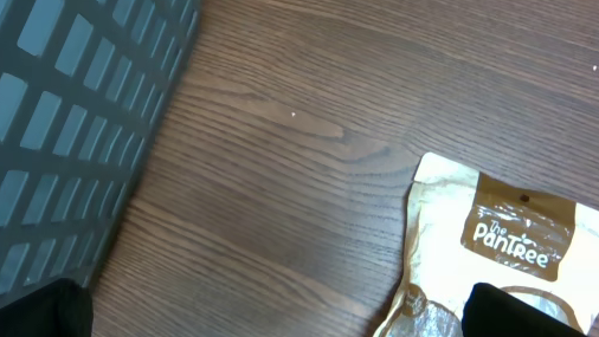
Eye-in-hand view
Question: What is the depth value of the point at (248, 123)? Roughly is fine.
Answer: 324 millimeters

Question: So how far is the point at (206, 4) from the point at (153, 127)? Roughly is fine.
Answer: 129 millimeters

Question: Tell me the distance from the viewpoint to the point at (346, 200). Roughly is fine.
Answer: 314 millimeters

